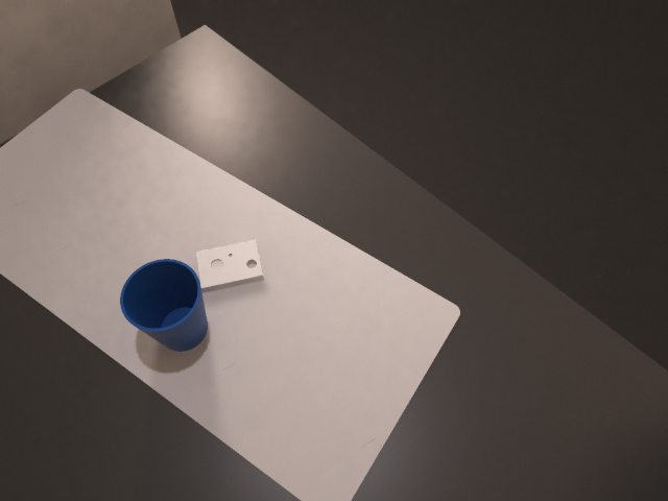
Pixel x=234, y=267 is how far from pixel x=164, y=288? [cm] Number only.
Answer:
9.1
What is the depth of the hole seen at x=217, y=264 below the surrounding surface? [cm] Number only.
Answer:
0.3
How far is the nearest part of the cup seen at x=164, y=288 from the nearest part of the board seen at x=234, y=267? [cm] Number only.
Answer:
2.0
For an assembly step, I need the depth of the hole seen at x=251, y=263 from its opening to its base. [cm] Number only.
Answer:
1.1
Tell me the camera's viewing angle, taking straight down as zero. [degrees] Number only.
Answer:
29
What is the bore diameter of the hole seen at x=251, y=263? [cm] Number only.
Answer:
1.3
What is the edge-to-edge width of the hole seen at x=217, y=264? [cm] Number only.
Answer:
1.6
